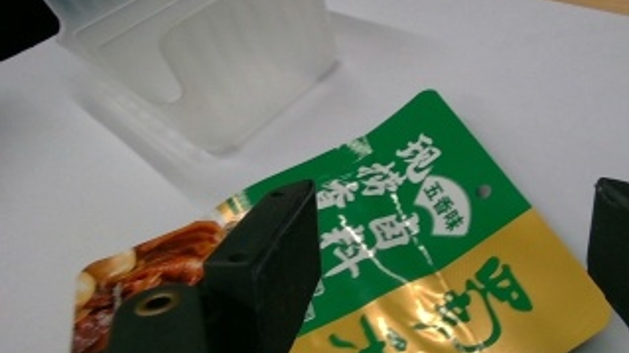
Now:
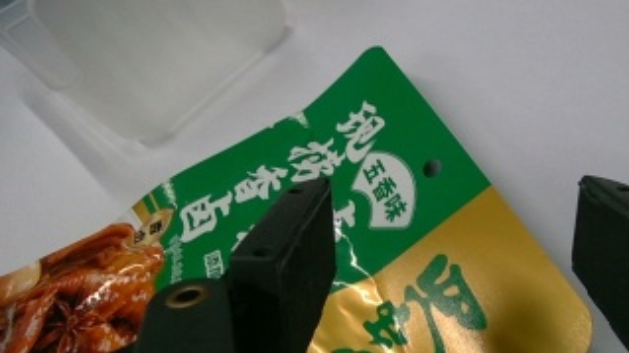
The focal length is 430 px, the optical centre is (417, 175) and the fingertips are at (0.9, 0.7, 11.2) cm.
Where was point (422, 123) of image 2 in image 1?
[473, 155]
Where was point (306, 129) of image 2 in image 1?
[369, 152]
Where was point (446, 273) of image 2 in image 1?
[499, 270]
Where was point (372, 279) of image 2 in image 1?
[438, 273]
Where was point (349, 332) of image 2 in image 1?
[424, 312]
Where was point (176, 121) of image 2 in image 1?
[241, 135]
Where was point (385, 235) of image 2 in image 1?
[446, 241]
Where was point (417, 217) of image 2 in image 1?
[472, 228]
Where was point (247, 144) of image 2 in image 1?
[317, 161]
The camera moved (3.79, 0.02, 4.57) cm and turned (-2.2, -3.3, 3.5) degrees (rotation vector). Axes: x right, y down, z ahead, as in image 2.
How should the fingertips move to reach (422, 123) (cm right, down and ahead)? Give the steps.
In image 1: (473, 155)
Lens distortion: small
Without the rotation = (473, 155) rotated by (2.2, 3.3, -3.5) degrees = (497, 134)
Shift in x = 497 − 422 = 75 px
Pixels from centre = 497 − 417 = 80 px
Depth = (focal length × move right − pixels from centre × move ahead) ÷ shift = (430 × 3.79 − 80 × 4.57) ÷ 75 = (1629.7 − 365.6) ÷ 75 = 1264.1 ÷ 75 = 16.9 cm
Right of the camera = (x − centre x) × depth ÷ focal length = (422 − 417) × 16.9 ÷ 430 = 0.2 cm
Down from the camera = (y − centre y) × depth ÷ focal length = (123 − 175) × 16.9 ÷ 430 = -2.0 cm
Offset = (right, down, depth) − fingertips = (0.2, -2.0, 16.9) − (0.9, 0.7, 11.2) = (-0.7, -2.7, 5.7) cm
Between the fingers? no
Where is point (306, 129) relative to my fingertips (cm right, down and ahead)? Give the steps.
In image 1: (369, 152)
Lens distortion: small
Without the rotation = (369, 152) rotated by (2.2, 3.3, -3.5) degrees = (392, 138)
Shift in x = 392 − 306 = 86 px
Pixels from centre = 392 − 417 = -25 px
Depth = (focal length × move right − pixels from centre × move ahead) ÷ shift = (430 × 3.79 − (-25) × 4.57) ÷ 86 = (1629.7 − (-114.25)) ÷ 86 = 1743.95 ÷ 86 = 20.3 cm
Right of the camera = (x − centre x) × depth ÷ focal length = (306 − 417) × 20.3 ÷ 430 = -5.2 cm
Down from the camera = (y − centre y) × depth ÷ focal length = (129 − 175) × 20.3 ÷ 430 = -2.2 cm
Offset = (right, down, depth) − fingertips = (-5.2, -2.2, 20.3) − (0.9, 0.7, 11.2) = (-6.1, -2.9, 9.1) cm
Between the fingers? no
